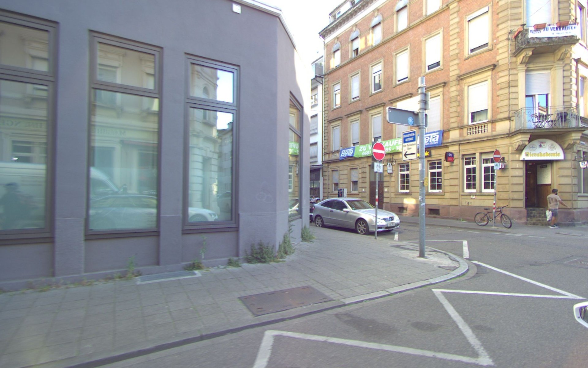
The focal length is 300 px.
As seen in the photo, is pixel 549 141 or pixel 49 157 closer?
pixel 49 157

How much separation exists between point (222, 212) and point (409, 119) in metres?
4.90

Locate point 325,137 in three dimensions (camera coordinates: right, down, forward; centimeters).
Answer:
(281, -450, 2911)

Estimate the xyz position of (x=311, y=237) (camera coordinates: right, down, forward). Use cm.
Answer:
(47, 150, 916)

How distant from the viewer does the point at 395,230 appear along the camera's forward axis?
12.3 m

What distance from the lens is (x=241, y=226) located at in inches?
238

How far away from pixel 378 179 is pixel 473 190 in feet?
24.7

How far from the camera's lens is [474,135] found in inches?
664

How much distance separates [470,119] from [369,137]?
7693 millimetres

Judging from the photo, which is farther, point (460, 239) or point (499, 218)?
point (499, 218)

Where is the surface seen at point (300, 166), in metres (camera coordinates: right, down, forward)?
(0.14, -0.56, 8.97)

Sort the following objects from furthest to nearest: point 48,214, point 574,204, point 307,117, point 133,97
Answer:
1. point 574,204
2. point 307,117
3. point 133,97
4. point 48,214

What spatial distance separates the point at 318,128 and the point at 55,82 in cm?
2661

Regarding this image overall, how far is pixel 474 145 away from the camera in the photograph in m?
17.0

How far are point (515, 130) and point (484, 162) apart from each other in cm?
253

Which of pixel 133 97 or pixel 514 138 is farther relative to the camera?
pixel 514 138

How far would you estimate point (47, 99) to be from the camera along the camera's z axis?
4.54 metres

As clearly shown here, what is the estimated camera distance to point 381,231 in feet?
39.5

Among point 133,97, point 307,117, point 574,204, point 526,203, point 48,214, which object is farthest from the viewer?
point 526,203

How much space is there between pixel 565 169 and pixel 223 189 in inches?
674

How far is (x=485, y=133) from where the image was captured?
1640 centimetres

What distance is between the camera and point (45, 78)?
14.8ft

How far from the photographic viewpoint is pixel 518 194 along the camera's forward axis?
15.4 meters
